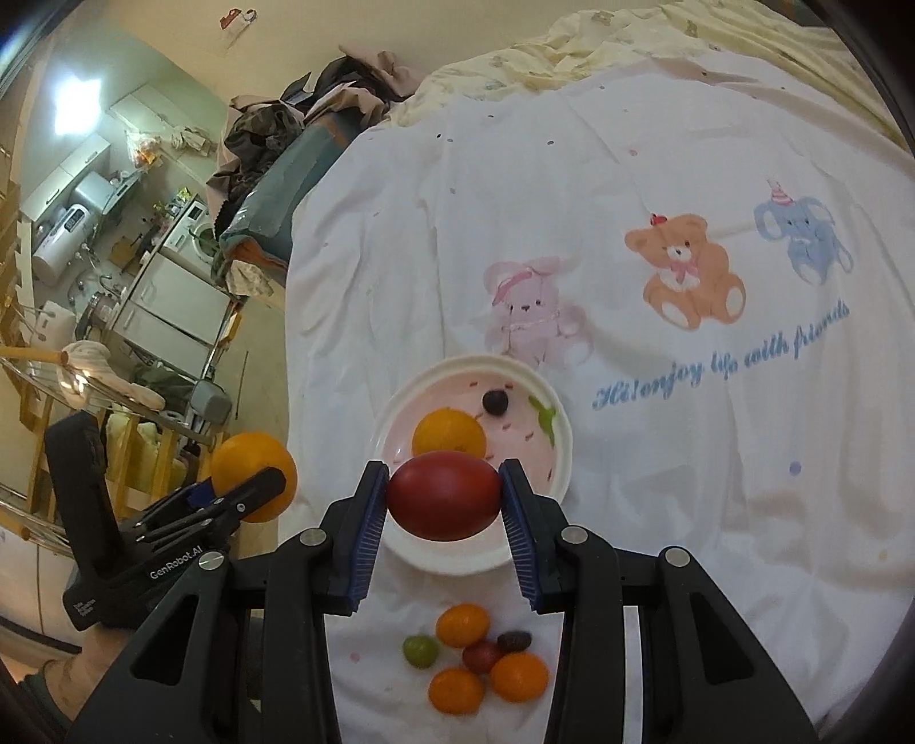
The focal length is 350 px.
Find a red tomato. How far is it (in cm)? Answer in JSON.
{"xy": [443, 497], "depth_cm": 10.3}
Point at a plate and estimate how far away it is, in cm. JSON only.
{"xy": [535, 411], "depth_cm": 29.4}
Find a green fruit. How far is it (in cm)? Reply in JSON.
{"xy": [421, 649], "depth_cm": 22.9}
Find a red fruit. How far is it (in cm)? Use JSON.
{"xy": [478, 657], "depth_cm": 21.0}
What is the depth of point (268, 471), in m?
0.19
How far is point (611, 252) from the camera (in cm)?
30.8
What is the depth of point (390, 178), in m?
0.58
